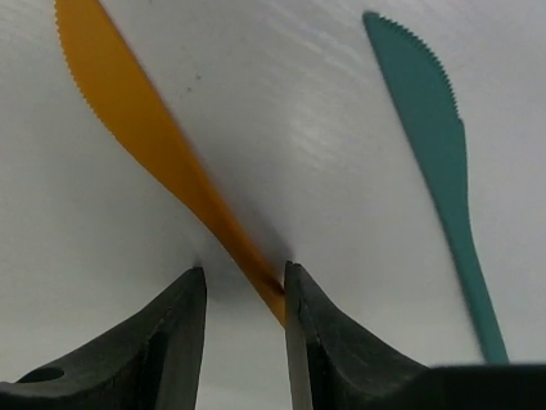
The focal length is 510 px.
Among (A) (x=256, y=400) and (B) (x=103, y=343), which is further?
(A) (x=256, y=400)

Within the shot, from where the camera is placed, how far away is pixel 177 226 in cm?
13.6

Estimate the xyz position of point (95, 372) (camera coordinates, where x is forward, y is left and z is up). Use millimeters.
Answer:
(74, 26, -25)

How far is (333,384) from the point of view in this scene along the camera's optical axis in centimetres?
6.6

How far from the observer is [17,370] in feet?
0.542

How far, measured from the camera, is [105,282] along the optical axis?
0.477 ft

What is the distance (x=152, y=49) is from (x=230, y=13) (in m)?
0.018

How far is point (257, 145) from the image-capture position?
12.4 centimetres

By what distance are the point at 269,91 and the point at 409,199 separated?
0.051 m

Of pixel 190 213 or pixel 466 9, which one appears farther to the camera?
pixel 190 213

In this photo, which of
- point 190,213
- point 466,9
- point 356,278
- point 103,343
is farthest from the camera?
point 356,278

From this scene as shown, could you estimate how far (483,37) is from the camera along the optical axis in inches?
4.48

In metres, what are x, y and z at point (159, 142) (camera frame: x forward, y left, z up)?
(0.121, 0.027, 0.015)

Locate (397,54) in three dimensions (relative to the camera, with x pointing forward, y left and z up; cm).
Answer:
(11.4, -2.8, 3.4)

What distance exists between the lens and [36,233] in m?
0.133

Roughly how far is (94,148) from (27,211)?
0.027 m

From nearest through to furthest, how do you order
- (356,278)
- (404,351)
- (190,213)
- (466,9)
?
(466,9) → (190,213) → (356,278) → (404,351)

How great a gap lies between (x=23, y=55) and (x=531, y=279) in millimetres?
158

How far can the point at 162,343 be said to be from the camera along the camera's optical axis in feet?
0.291

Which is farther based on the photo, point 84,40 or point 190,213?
point 190,213

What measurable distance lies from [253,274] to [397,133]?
58 mm

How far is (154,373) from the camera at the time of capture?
0.082 meters

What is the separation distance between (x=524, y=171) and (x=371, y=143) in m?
0.045
